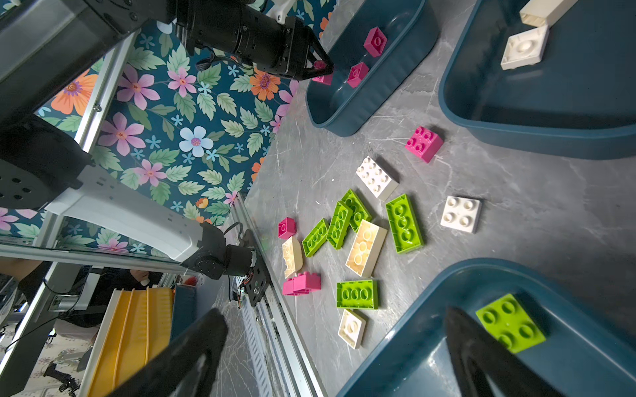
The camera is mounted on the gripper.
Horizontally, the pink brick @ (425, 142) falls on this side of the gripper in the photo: right
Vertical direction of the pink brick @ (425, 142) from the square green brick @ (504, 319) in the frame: up
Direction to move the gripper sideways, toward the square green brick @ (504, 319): right.
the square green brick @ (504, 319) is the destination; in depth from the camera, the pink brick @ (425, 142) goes closer
